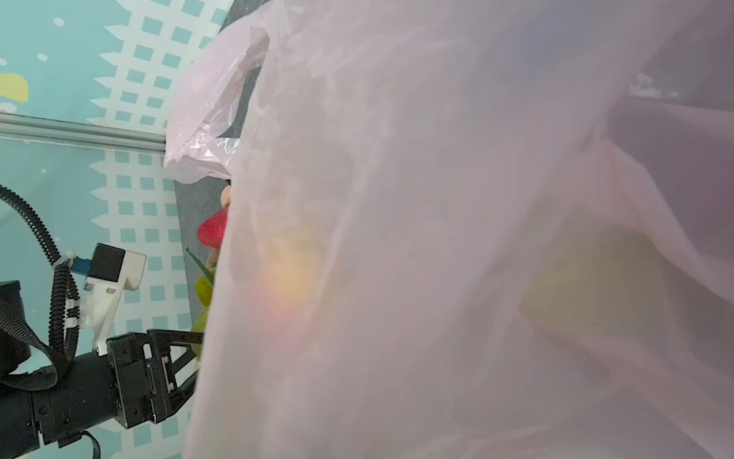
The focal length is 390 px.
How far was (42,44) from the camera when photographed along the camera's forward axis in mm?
543

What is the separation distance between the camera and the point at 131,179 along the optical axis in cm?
78.3

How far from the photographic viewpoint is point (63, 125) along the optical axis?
0.69 m

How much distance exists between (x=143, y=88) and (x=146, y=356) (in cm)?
57.4

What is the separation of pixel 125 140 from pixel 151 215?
169mm

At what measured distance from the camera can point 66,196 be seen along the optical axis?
2.227 ft

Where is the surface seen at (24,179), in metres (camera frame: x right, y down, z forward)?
(-0.658, -0.089, 0.637)

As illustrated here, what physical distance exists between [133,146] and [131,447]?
573 millimetres

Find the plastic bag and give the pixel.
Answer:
[531,191]

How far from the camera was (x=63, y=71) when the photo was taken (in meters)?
0.60

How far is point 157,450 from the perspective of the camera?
643 millimetres

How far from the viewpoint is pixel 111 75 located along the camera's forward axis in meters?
0.64

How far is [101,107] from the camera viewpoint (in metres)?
0.70

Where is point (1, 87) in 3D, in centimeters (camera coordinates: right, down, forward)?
(-65.2, -23.8, 58.0)
